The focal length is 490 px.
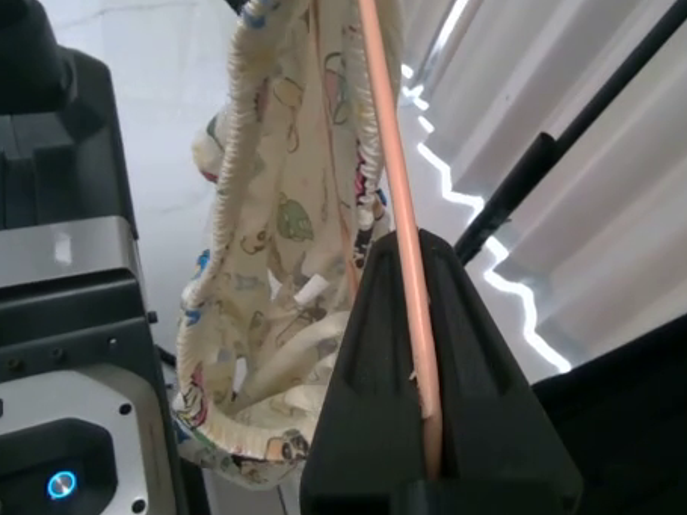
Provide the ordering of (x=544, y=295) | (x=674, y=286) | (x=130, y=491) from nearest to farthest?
(x=130, y=491) → (x=674, y=286) → (x=544, y=295)

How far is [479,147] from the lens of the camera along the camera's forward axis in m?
1.596

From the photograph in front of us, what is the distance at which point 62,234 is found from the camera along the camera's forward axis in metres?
0.370

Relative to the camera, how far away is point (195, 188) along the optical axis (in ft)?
4.198

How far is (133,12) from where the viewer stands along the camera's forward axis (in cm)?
153.6

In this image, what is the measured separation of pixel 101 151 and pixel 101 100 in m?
0.061

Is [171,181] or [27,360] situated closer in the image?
[27,360]

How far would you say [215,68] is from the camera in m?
1.544

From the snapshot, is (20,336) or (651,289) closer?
(20,336)

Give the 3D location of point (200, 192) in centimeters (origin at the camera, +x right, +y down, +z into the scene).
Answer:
(-37.2, -17.0, 128.1)

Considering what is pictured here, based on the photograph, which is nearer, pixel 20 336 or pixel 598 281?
pixel 20 336

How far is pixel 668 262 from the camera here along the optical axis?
3.561 ft

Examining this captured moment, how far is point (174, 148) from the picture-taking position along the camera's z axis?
1324 mm

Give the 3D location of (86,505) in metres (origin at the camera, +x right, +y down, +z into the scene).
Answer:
(-0.156, 0.151, 0.299)

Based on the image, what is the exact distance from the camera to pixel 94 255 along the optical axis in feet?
1.200

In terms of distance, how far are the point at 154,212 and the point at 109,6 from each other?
779 millimetres

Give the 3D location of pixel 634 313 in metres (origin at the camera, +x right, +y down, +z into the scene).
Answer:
(0.742, 0.142, 1.190)

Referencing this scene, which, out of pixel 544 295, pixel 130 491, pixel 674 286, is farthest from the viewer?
pixel 544 295

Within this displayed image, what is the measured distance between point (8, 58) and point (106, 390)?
268 mm

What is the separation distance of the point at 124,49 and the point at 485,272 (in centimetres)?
127.4

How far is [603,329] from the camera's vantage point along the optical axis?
1.279 metres

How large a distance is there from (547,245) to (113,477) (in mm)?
1361

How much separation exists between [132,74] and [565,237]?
1.326 m
